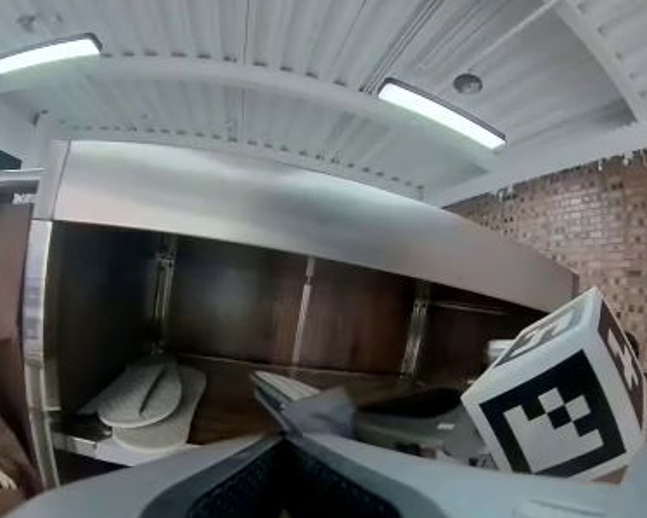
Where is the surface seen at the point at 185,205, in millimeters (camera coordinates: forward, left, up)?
(202, 113, 49)

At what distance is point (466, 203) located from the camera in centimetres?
331.6

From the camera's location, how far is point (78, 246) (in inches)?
8.36

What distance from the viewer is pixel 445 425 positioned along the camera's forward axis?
14.0 cm

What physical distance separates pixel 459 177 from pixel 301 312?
3775 millimetres

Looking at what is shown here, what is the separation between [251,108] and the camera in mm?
2787

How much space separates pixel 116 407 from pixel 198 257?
0.432m

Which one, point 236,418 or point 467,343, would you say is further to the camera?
point 467,343

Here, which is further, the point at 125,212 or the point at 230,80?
the point at 230,80

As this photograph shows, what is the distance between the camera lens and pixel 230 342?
23.70 inches

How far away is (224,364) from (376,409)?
468mm

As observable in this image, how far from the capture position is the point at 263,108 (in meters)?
2.796

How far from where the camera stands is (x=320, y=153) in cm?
376.8

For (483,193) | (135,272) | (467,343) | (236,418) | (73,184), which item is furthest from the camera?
(483,193)

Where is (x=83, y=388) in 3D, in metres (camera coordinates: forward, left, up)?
(0.215, 0.299, -0.154)

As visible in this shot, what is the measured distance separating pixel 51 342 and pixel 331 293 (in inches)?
23.80

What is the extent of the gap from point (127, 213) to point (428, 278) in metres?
0.292

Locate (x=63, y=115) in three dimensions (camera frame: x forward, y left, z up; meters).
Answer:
(2.339, 3.324, 2.182)

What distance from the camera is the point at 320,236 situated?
9.24 inches

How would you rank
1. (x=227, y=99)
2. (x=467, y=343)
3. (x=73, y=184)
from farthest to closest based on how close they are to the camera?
(x=227, y=99) > (x=467, y=343) > (x=73, y=184)

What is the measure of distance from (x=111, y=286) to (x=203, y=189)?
0.259m

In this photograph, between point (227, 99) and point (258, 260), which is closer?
point (258, 260)

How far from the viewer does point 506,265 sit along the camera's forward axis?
0.306 m
